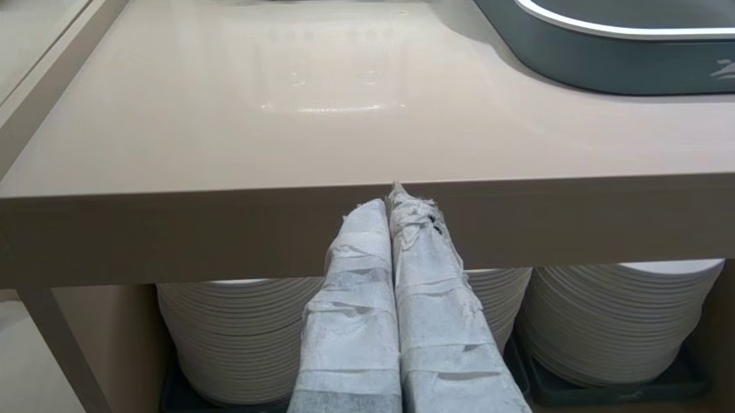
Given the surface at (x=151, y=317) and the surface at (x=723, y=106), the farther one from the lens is the surface at (x=151, y=317).
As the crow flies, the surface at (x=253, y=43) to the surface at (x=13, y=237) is 320 millimeters.
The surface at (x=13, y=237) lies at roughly 400 millimeters from the camera.
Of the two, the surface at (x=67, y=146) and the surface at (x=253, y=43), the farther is the surface at (x=253, y=43).
